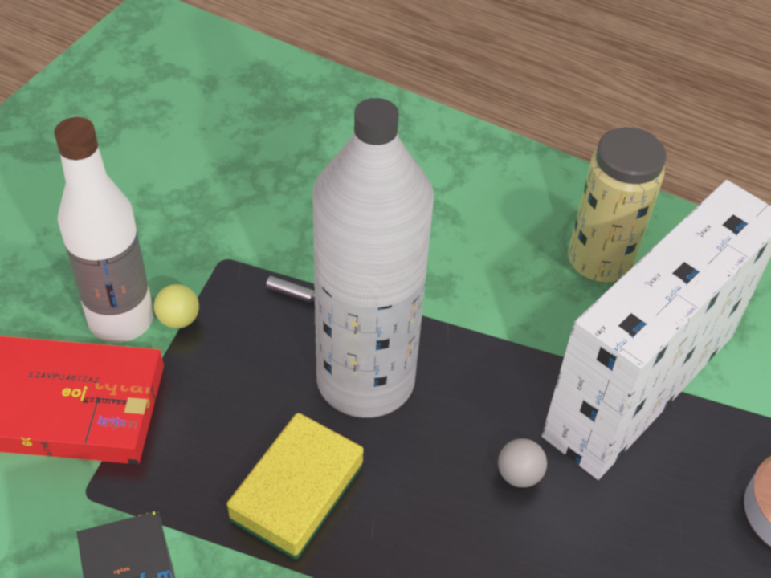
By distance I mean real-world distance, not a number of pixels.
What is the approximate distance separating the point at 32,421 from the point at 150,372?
104mm

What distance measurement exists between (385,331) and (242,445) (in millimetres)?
171

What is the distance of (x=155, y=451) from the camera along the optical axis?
0.915 m

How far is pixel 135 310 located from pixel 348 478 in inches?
9.65

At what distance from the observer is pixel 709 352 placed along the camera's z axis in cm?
96.7

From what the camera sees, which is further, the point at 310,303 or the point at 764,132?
the point at 764,132

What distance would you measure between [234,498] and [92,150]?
0.956 ft

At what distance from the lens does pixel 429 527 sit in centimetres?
88.1

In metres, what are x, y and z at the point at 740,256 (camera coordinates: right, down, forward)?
(0.279, -0.026, 0.857)

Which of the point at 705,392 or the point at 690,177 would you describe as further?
the point at 690,177

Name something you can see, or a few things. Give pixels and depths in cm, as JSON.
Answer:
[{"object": "box", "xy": [658, 327], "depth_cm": 80.9}, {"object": "sponge", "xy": [295, 485], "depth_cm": 86.8}]

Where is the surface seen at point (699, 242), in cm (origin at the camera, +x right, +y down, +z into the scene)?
(25.0, -3.7, 86.5)

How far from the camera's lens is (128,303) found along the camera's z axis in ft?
3.118

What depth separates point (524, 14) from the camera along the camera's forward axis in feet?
9.084

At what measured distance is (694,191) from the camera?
239.2cm

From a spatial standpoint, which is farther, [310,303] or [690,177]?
[690,177]

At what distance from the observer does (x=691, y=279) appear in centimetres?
84.0

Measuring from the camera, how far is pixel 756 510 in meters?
0.875
